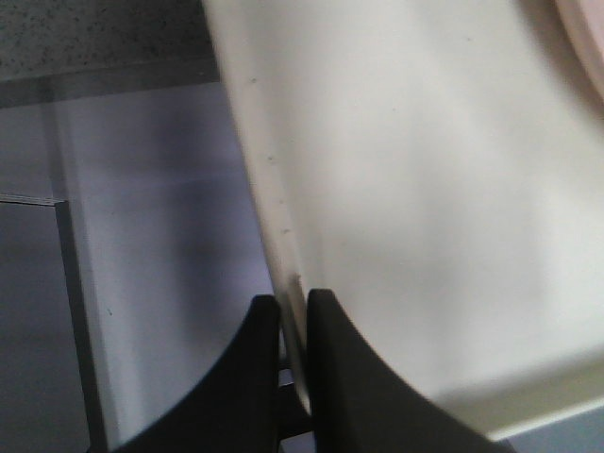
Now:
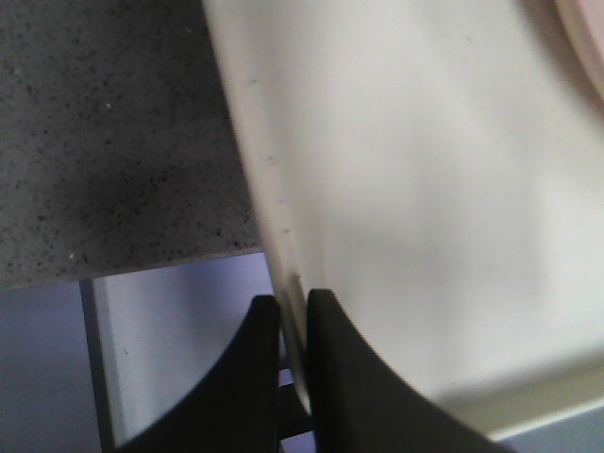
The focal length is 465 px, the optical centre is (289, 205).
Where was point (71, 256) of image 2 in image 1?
out of view
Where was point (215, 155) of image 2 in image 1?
out of view
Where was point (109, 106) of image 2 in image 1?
out of view
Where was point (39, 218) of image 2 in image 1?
out of view
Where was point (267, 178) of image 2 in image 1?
moved
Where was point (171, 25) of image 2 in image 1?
out of view
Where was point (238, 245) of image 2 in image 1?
[155, 53]
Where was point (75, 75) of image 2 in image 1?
out of view
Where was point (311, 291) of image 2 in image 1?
on the gripper
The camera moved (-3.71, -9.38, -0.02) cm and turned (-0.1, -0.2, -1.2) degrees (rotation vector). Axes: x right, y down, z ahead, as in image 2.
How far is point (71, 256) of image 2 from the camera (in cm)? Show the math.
Same point in image 1: out of view, so can't triangulate
Depth ≈ 21.6 cm
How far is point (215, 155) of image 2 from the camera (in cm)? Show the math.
Same point in image 1: out of view, so can't triangulate
Depth ≈ 22.8 cm
